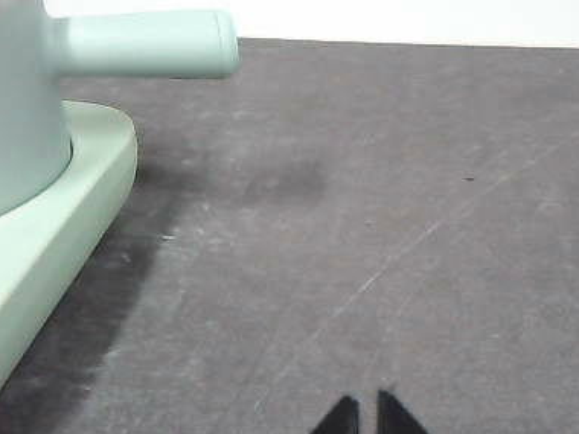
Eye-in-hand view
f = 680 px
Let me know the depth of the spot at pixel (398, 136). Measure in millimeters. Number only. 499
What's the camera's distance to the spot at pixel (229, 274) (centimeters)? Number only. 35.7
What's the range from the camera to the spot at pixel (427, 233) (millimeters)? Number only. 385
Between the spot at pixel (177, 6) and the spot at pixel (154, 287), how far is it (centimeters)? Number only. 42.4
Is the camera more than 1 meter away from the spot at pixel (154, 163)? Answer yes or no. No.
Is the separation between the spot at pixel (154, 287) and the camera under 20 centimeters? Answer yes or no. No.
